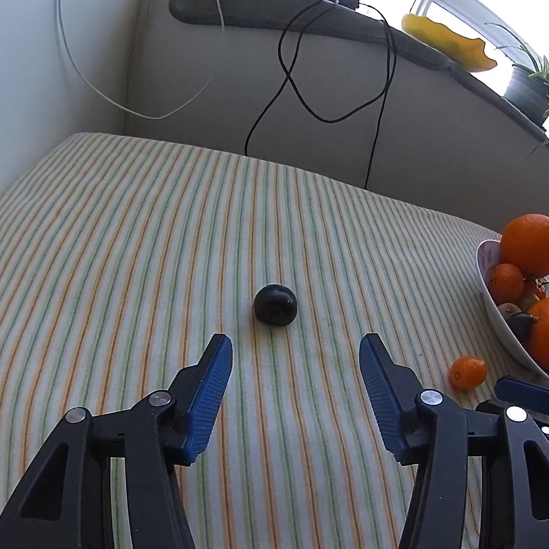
For my lab report, what is the width of the dark plum near column 275, row 303? In cm, please.
around 2.4 cm
Tell me how far it is between the dark plum near column 275, row 303 and the striped worktop near column 108, row 251. In cm, please.
around 10.6 cm
